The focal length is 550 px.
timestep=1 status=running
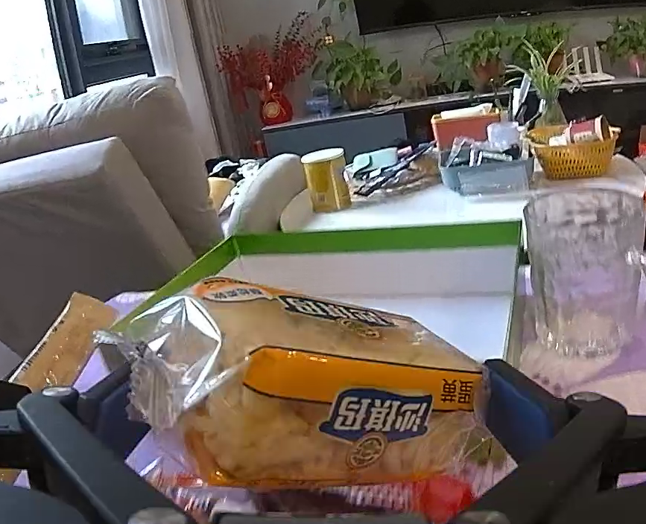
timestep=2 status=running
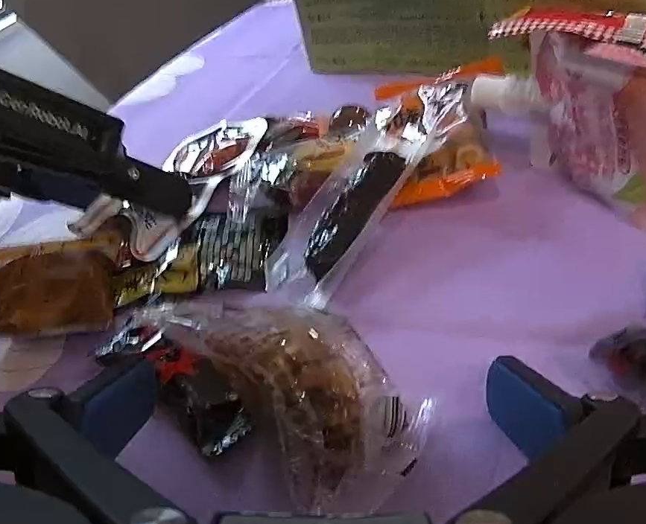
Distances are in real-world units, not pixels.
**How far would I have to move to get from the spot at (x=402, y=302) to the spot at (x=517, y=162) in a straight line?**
approximately 8.8 cm

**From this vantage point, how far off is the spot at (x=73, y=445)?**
approximately 7.1 cm

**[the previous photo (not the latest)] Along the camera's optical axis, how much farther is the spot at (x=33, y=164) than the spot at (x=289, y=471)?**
approximately 57.5 cm

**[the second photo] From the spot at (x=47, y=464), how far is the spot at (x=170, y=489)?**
approximately 8.6 cm

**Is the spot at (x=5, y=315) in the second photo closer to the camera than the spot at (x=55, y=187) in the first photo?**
yes

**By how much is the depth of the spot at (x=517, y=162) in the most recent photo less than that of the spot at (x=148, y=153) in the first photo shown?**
52.7 cm

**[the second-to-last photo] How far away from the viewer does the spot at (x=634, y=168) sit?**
approximately 96.7 cm

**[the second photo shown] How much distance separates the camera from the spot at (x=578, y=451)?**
approximately 7.1 cm

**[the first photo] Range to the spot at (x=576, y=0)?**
approximately 212.1 cm

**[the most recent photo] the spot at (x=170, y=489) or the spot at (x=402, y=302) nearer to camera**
the spot at (x=170, y=489)

